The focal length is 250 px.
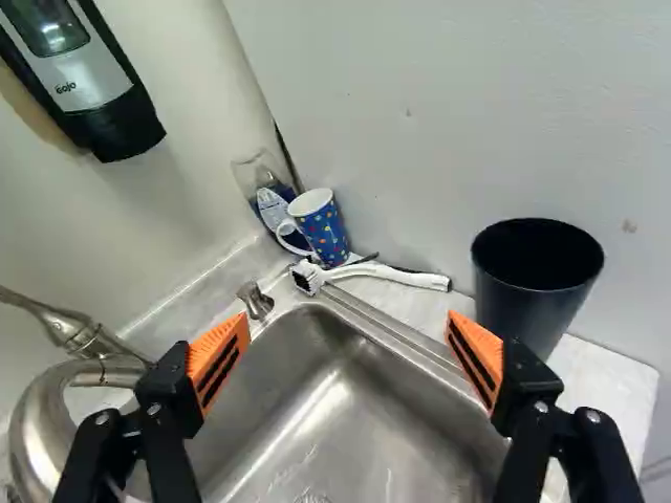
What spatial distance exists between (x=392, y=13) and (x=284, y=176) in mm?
321

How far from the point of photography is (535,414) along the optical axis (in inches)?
3.98

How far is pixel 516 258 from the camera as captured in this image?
24.6 centimetres

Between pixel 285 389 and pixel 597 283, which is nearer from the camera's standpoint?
pixel 597 283

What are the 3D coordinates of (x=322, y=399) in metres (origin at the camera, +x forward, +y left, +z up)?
(0.527, 0.049, -0.292)

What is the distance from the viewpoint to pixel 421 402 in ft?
1.306

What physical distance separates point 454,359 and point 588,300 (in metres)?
0.157

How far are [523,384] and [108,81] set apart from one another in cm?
46.1

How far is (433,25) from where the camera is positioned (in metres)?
0.206

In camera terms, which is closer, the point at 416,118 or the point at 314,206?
the point at 416,118

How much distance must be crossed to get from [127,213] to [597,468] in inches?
21.87

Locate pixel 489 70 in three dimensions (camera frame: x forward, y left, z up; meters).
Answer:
(0.200, -0.117, 0.155)

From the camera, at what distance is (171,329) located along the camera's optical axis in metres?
0.469

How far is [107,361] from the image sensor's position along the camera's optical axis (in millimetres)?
317

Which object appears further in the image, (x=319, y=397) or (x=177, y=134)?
(x=319, y=397)

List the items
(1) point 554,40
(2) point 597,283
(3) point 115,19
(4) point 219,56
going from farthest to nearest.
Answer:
1. (4) point 219,56
2. (3) point 115,19
3. (2) point 597,283
4. (1) point 554,40

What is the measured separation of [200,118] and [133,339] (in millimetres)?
398

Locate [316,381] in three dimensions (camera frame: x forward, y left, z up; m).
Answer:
(0.541, 0.063, -0.261)

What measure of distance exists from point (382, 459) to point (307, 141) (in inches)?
22.40

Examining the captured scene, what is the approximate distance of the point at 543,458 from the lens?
8.6cm

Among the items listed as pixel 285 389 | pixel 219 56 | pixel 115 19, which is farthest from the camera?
pixel 285 389

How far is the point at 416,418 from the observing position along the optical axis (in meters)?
0.433

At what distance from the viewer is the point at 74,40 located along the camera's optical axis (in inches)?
9.59
